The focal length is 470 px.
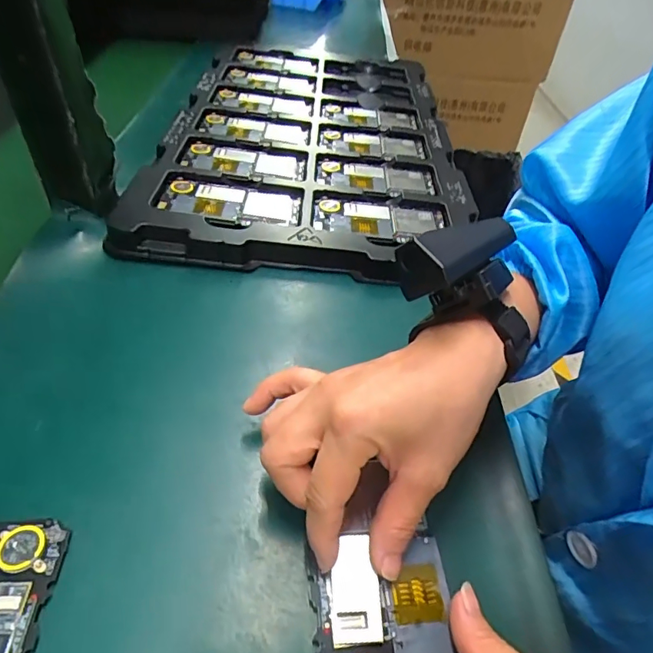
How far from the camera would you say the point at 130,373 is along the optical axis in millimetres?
323

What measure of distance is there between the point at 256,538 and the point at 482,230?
20.2cm

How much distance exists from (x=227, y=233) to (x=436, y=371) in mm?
235

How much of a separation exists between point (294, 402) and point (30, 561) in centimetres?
14.2

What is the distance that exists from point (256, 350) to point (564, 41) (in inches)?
63.45

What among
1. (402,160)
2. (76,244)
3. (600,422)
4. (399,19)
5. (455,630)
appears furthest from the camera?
(399,19)

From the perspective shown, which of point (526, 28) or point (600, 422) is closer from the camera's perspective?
point (600, 422)

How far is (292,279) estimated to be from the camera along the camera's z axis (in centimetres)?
39.2

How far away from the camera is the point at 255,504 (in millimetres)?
254

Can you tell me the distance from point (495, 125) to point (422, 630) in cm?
172.4

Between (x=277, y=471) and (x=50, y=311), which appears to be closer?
(x=277, y=471)

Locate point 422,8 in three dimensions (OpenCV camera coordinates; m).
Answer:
(0.291, -0.960, 1.412)

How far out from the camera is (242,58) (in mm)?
738

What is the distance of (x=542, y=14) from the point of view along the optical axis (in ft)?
4.600

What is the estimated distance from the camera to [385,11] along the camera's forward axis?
1390 millimetres

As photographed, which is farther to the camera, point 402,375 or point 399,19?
point 399,19

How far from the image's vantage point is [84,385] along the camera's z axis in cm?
30.8

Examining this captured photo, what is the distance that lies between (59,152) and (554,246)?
355mm

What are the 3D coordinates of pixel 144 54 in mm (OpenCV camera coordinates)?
(-324, -482, 829)

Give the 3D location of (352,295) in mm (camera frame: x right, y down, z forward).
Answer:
(21, -26, 385)

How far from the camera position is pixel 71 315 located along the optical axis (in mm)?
330

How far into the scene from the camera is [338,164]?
52.2 cm

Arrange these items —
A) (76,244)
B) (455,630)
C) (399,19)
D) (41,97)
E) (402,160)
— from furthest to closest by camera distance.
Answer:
(399,19) → (402,160) → (76,244) → (41,97) → (455,630)
